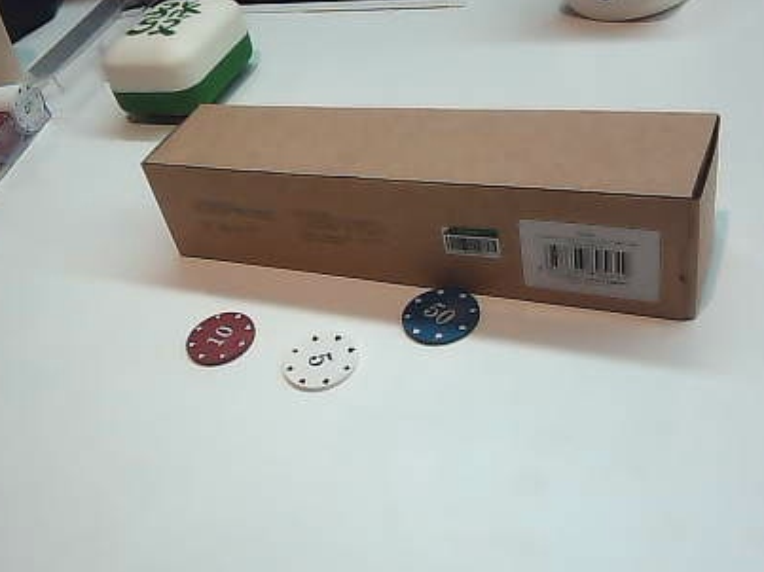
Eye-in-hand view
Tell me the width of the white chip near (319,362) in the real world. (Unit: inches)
1.5
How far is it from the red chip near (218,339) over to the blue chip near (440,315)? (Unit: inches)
4.7
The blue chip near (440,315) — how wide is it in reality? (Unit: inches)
1.5
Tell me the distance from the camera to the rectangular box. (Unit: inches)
16.1
